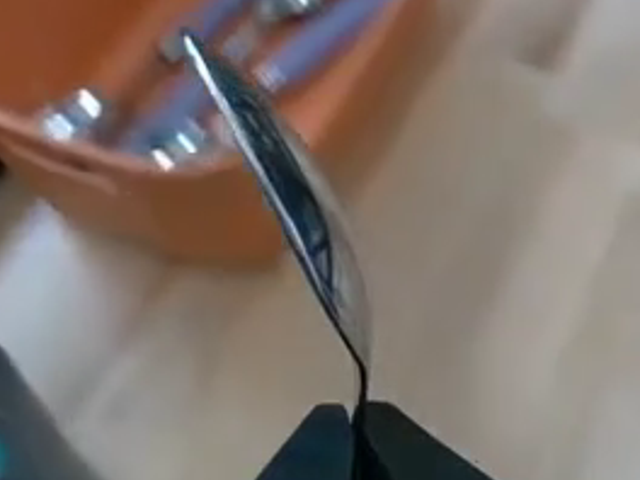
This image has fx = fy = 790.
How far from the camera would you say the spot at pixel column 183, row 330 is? I'd estimate 10.8 inches.
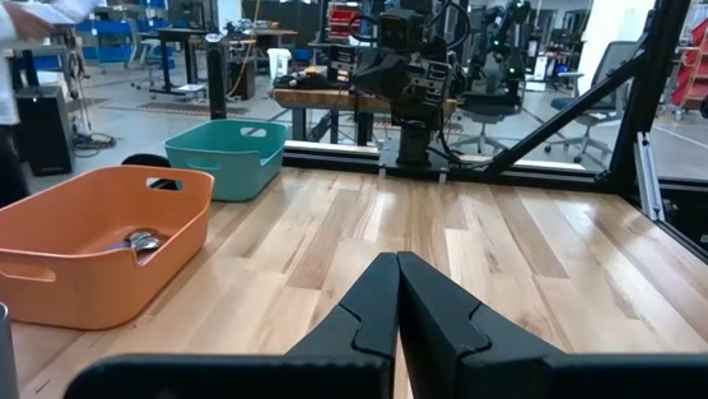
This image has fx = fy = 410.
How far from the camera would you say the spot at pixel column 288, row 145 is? I'd estimate 32.7 inches.
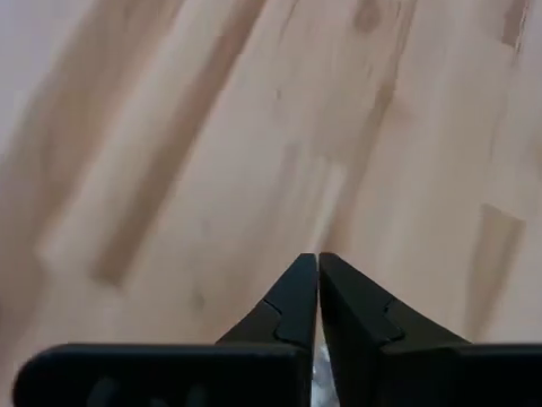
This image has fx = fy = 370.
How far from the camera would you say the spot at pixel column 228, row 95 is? I'd estimate 8.6 inches.
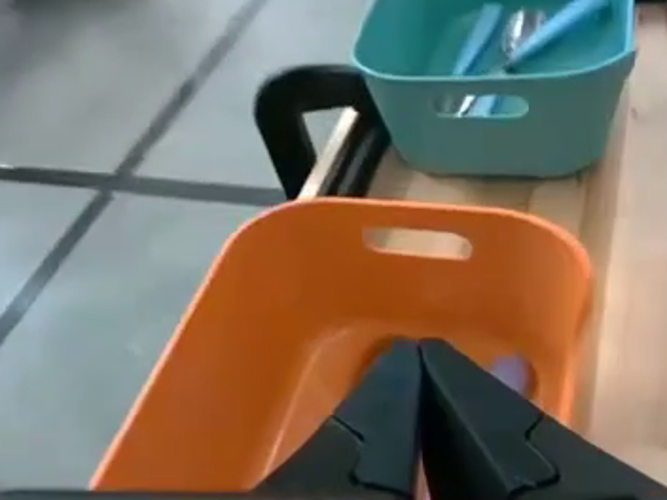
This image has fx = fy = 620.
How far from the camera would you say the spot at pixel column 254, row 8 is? I'd estimate 101.3 inches.
